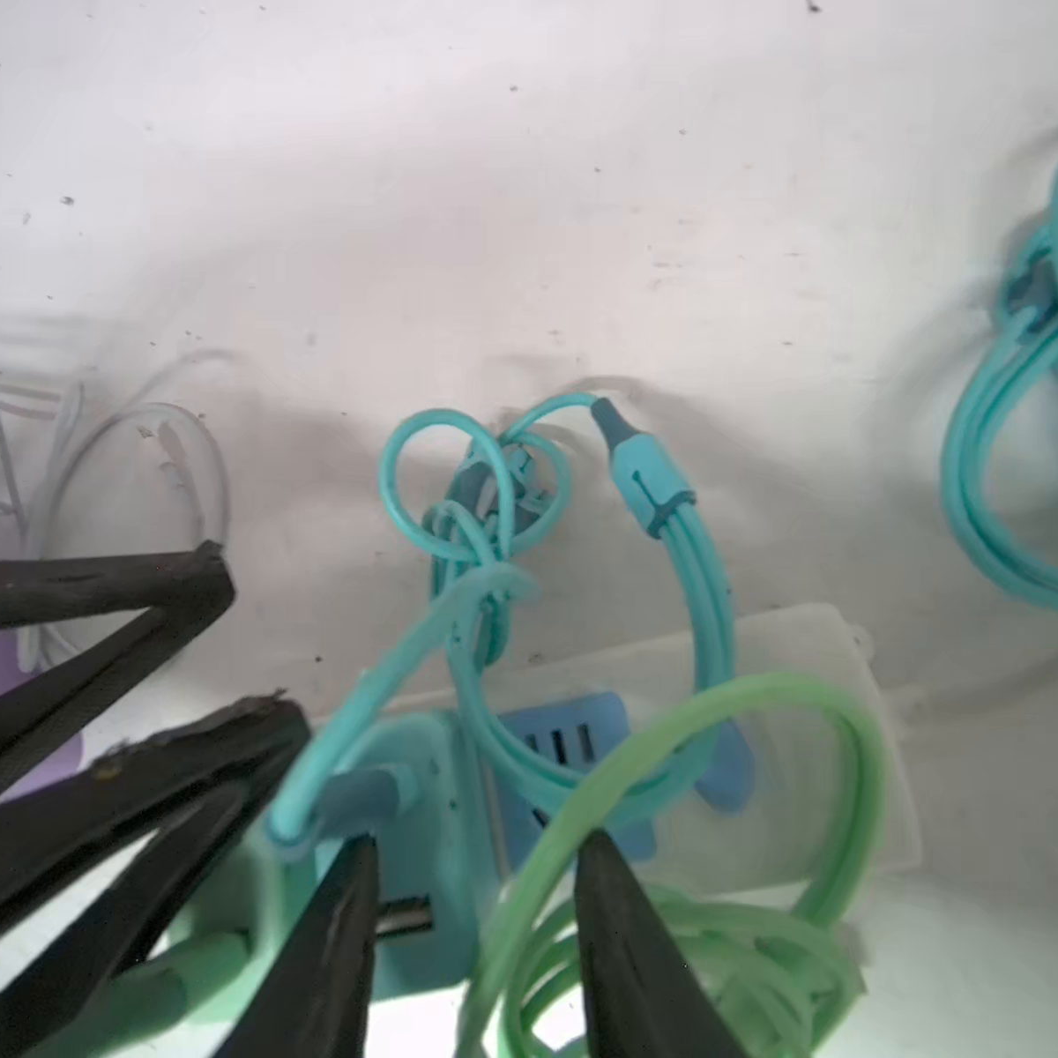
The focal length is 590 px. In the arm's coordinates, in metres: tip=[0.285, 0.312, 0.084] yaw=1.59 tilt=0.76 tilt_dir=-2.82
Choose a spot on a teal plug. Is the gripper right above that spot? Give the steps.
Teal plug: pixel (422, 742)
Going straight down, the gripper lands at: (473, 857)
Gap right in the image ≈ -0.010 m
Gap up in the image ≈ 0.016 m
Image right, in the arm's axes = (cos(yaw), sin(yaw)) = (cos(1.59), sin(1.59)) = (-0.019, 1.000)
Image up, in the arm's axes = (-sin(yaw), cos(yaw)) = (-1.000, -0.019)
Move = gap right * image right + gap up * image up = -0.010 * (-0.019, 1.000) + 0.016 * (-1.000, -0.019) = (-0.016, -0.010) m
New position = tip + move = (0.285, 0.312) + (-0.016, -0.010) = (0.269, 0.302) m
Length of the move = sqrt((-0.016)^2 + (-0.010)^2) = 0.019 m
Lined up (within 0.02 m)? 0.019 < 0.02, so yes
